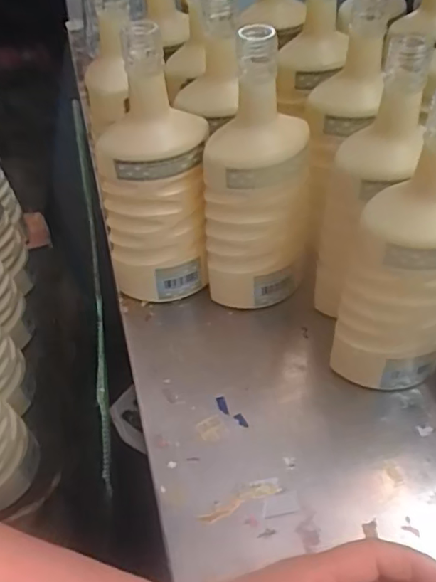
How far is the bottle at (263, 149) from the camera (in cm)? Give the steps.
Opposite edges: (256, 25), (256, 309)
Real span ≈ 25.0 cm
Span in the image = 309 − 25 = 284 px
Focal length ≈ 550 px
Depth = focal length × real span / span in the image = 550 × 25.0 / 284 = 48.4 cm
